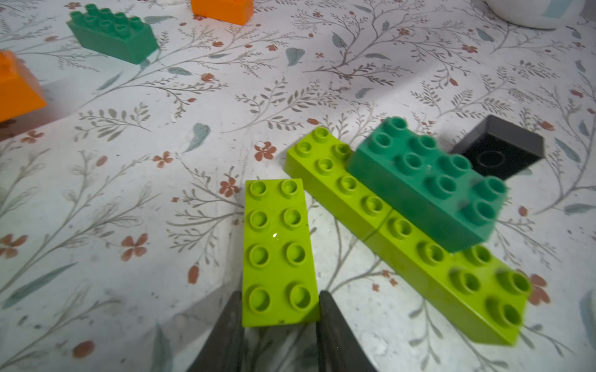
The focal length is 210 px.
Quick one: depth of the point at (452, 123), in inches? Somewhere near 6.7 inches.
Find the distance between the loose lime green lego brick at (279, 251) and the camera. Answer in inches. It's about 3.8 inches away.
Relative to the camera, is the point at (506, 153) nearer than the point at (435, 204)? No
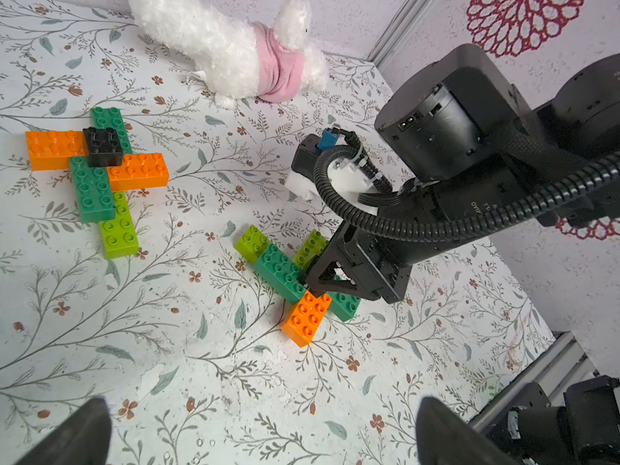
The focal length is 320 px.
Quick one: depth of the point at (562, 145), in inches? Somewhere near 8.3 inches.
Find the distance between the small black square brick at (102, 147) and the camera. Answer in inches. It's about 11.7 inches away.
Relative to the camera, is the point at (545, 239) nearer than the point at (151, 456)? No
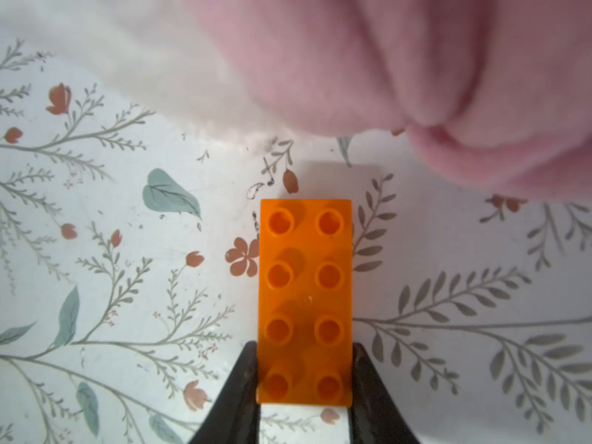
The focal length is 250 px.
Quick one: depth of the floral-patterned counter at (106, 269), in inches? Somewhere near 4.9 inches.
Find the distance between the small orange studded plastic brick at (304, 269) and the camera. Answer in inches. It's about 3.4 inches away.
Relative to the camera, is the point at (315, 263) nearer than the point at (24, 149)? Yes
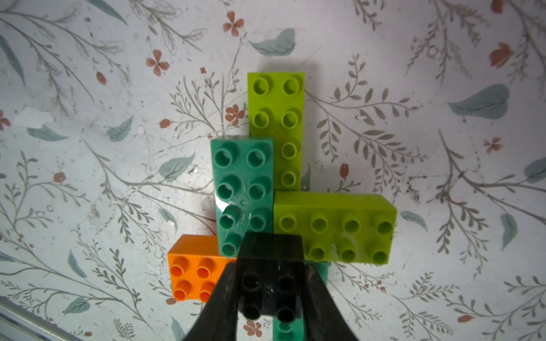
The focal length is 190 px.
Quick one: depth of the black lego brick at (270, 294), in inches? Somewhere near 3.4 inches.
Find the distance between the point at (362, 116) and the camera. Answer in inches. It's about 4.9 inches away.
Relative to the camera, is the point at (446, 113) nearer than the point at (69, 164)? Yes
